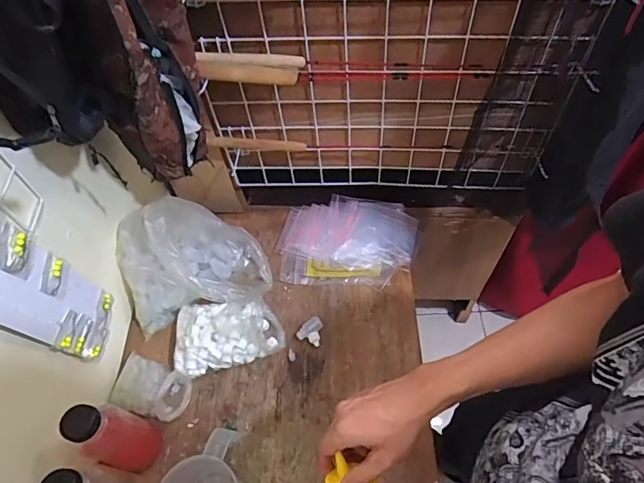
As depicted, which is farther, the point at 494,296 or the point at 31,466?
the point at 494,296

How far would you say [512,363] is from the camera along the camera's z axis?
0.440 meters

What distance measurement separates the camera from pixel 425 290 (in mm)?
1337

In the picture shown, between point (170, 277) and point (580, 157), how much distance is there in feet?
2.294

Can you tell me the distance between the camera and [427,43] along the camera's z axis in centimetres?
66.0

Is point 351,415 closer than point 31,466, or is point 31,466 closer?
point 351,415

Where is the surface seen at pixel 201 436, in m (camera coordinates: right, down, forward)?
(-0.181, 0.296, 0.692)

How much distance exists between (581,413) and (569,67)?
49.5cm

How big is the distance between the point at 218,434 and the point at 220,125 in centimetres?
51.1

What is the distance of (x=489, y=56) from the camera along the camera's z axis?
2.154ft

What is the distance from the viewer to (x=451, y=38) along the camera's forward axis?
2.124 feet

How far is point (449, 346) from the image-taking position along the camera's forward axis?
155.3 centimetres

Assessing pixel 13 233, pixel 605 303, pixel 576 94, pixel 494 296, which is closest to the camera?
pixel 605 303

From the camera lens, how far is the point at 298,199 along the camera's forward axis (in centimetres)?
100.1

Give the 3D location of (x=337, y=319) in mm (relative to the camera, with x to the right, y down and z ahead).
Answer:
(28, 136, 780)

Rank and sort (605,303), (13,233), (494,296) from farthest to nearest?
(494,296) > (13,233) > (605,303)

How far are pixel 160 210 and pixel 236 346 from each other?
0.801 ft

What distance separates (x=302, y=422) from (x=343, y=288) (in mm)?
233

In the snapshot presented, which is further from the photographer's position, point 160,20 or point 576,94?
point 576,94

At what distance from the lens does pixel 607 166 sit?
1.702 ft

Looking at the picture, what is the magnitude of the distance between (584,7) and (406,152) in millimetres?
354

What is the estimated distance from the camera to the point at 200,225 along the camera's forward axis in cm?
78.7

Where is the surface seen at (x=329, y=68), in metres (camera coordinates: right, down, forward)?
(0.012, -0.266, 0.694)
